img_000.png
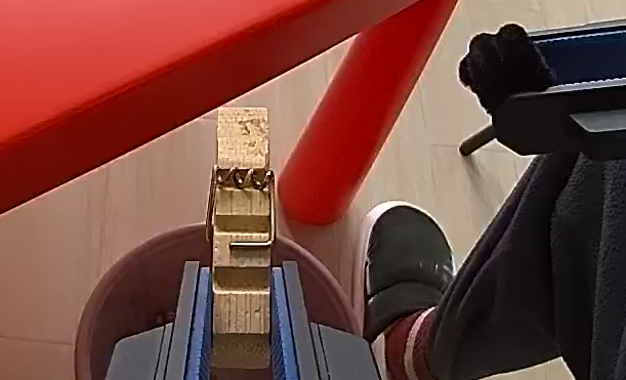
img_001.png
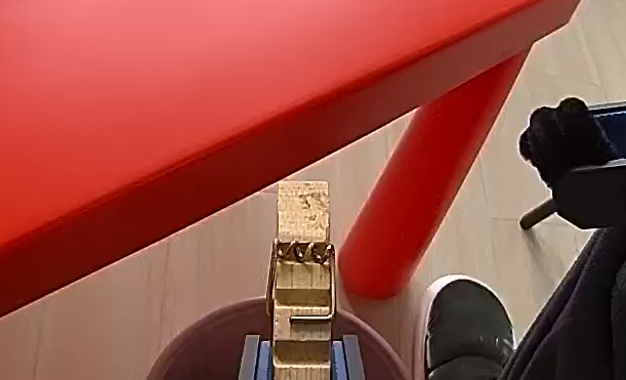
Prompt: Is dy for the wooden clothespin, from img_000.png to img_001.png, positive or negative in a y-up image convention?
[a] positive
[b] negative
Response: [b] negative

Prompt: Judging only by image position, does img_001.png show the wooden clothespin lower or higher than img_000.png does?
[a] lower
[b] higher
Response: [a] lower

